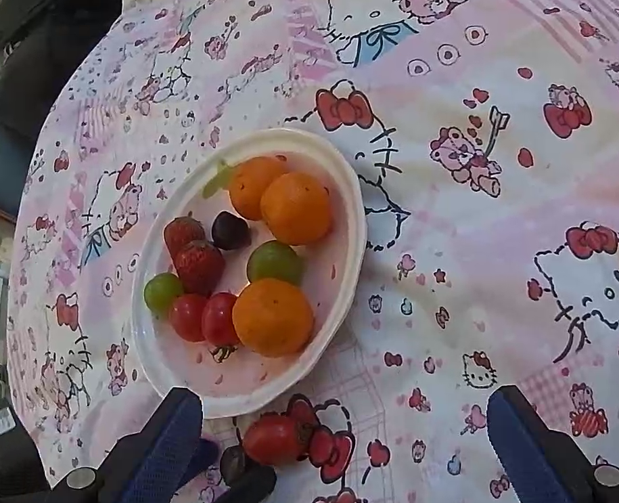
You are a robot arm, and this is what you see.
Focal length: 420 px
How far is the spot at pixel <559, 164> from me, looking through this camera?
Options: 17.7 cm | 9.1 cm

17.7 cm

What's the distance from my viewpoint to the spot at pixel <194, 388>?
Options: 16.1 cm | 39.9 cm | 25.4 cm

25.4 cm

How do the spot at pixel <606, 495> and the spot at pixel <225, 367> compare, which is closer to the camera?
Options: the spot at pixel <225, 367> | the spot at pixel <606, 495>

the spot at pixel <606, 495>

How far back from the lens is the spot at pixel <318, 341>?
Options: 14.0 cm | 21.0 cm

21.0 cm

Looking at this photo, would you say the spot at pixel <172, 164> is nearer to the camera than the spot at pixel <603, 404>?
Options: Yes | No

No

